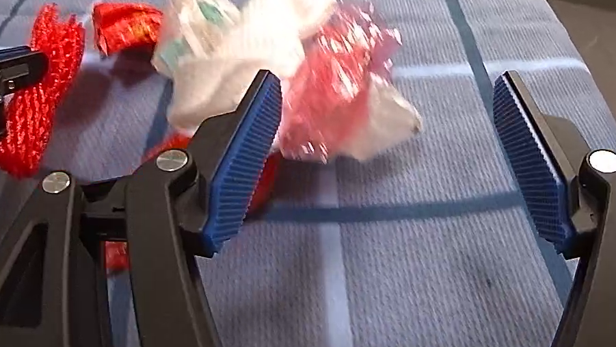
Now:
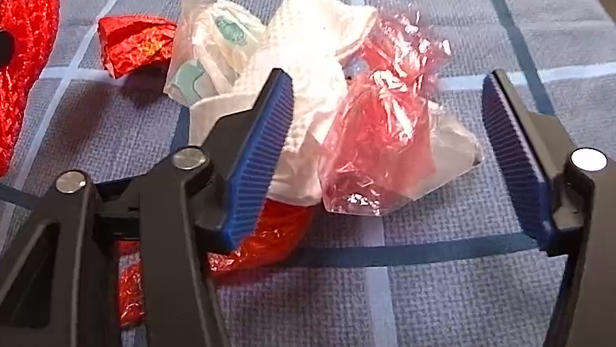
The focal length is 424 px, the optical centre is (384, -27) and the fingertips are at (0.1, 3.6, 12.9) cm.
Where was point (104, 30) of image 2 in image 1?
[99, 12]
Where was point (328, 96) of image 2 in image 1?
[288, 63]
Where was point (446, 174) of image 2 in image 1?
[389, 140]
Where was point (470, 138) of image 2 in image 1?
[411, 110]
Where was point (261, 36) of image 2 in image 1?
[236, 19]
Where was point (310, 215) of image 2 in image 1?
[272, 173]
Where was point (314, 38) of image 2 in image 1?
[279, 18]
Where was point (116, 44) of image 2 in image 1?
[109, 25]
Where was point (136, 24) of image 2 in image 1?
[128, 9]
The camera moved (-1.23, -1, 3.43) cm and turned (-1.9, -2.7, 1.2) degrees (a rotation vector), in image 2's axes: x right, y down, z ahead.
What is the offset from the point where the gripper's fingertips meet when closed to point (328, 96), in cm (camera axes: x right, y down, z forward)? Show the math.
Same point in image 1: (288, 63)
Lens distortion: small
With the camera's turn undone = (288, 63) rotated by (1.9, 2.7, -1.2) degrees = (311, 49)
Shift in y = 49 − 96 = -47 px
Pixels from centre = 49 − (-27) = 76 px
Depth = (focal length × move down − pixels from centre × move ahead) / shift = (424 × (-1) − 76 × 3.43) / (-47) = (-424 − 260.68) / (-47) = -684.68 / (-47) = 14.6 cm
Right of the camera ≈ -2.0 cm
Down from the camera ≈ 4.4 cm
Offset = (right, down, depth) − fingertips = (-2.0, 4.4, 14.6) − (0.1, 3.6, 12.9) = (-2.1, 0.8, 1.7) cm
Would the fingertips close on that exact spot? maybe
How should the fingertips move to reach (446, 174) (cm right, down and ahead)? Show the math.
Same point in image 1: (389, 140)
Lens distortion: too large to triangulate
Depth ≈ 15.8 cm
Right of the camera ≈ 2.5 cm
Down from the camera ≈ 8.2 cm
Offset = (right, down, depth) − fingertips = (2.5, 8.2, 15.8) − (0.1, 3.6, 12.9) = (2.4, 4.6, 2.9) cm
Would the fingertips close on that exact spot? no
